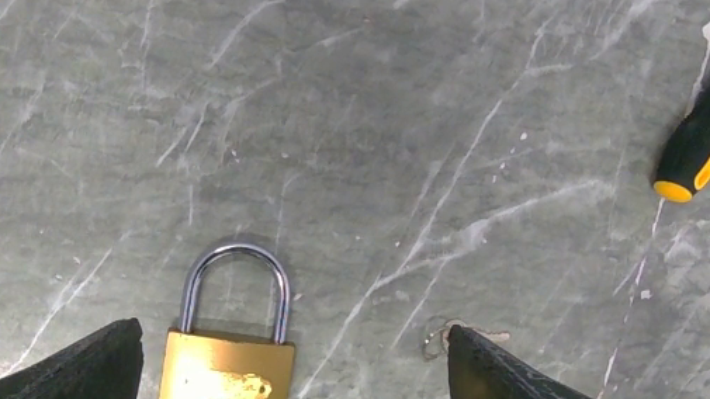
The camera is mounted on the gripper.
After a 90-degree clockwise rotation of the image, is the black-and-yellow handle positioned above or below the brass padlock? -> Below.
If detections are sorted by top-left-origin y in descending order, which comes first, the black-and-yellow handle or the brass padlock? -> The brass padlock.
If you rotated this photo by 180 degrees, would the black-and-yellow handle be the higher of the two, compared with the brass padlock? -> No.
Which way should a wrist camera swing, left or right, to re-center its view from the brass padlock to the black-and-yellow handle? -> Right.
